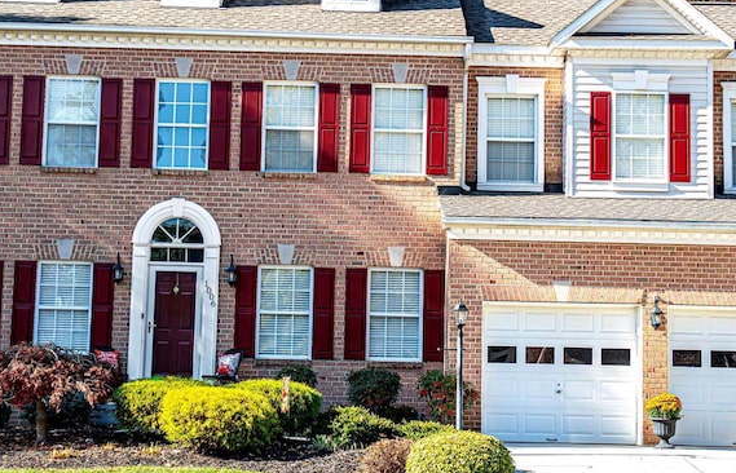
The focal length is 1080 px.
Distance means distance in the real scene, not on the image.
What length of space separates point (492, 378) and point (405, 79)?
5711 mm

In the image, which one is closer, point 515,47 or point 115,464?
point 115,464

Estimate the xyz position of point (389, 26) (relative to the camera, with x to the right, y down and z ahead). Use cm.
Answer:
(41, -394, 2006)

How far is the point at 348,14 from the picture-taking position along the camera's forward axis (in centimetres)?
2034

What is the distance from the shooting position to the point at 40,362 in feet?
51.1

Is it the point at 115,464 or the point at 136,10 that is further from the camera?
the point at 136,10

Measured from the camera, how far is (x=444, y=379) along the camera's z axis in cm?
1826

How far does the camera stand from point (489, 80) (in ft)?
66.9

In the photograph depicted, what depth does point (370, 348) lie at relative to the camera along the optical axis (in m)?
19.5

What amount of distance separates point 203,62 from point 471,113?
5.12 m

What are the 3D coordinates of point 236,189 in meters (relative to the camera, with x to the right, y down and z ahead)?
(-2.42, -0.87, 19.71)

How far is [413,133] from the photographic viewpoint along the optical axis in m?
19.9

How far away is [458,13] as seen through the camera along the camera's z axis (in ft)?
67.2

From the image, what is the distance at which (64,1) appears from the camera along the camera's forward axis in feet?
66.7

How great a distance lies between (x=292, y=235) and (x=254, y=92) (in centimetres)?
277

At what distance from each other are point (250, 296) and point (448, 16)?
21.3 ft

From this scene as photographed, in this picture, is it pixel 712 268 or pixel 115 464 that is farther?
pixel 712 268

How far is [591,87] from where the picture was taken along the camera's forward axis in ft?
65.6

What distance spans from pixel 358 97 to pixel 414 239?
283 cm

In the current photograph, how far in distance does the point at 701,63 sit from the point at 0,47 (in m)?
13.0

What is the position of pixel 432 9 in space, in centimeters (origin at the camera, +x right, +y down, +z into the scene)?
(125, -438, 2062)
